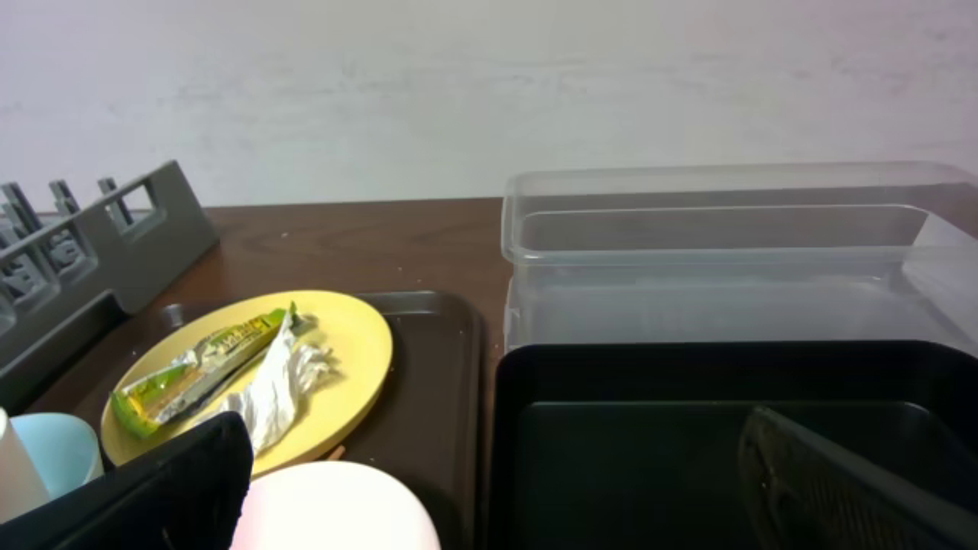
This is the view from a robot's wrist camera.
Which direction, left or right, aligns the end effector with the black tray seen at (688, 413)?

Easy: right.

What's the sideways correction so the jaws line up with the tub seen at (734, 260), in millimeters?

Around 141 mm to the right.

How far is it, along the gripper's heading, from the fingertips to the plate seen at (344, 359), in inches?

9.0 in ahead.

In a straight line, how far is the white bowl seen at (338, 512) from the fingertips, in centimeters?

Around 17.3 cm, I'd say.

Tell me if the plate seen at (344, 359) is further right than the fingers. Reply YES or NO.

NO.

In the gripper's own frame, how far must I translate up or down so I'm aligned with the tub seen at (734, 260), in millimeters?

In gripper coordinates, the vertical correction needed to align with the tub seen at (734, 260) is 40 mm down.

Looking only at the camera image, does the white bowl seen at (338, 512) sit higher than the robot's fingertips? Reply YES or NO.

NO.

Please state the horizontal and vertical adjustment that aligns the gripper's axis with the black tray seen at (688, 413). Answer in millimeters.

Shift 124 mm to the right and 133 mm down.

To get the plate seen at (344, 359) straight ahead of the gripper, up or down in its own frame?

To aim directly at the plate seen at (344, 359), the end effector must shift, in its own frame, down.

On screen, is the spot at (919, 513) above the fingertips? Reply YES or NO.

NO.

